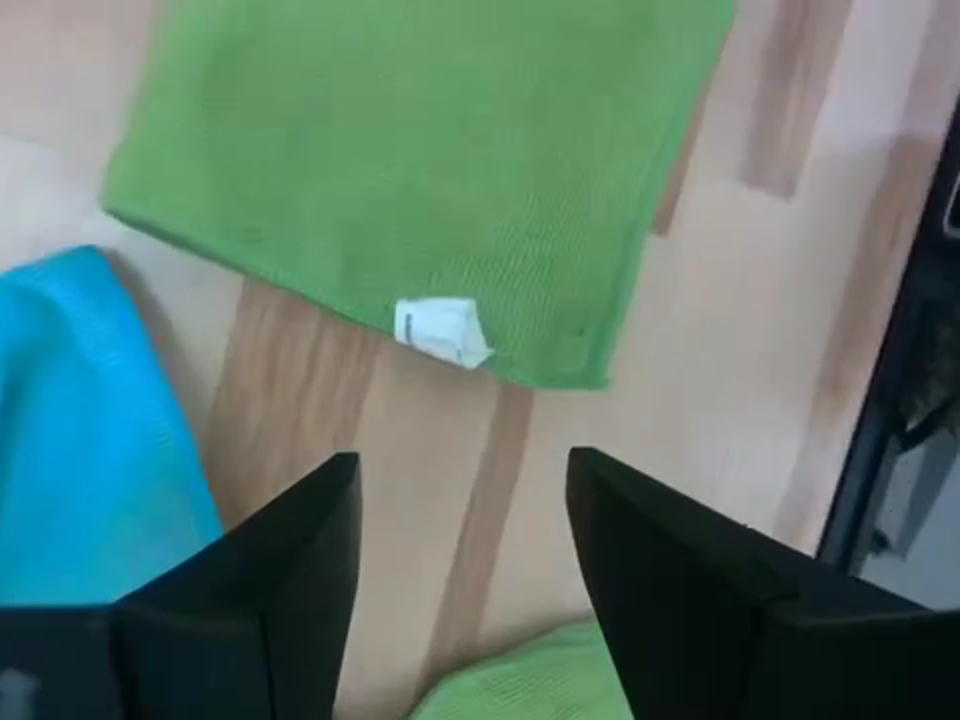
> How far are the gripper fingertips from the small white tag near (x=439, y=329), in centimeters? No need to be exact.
8 centimeters
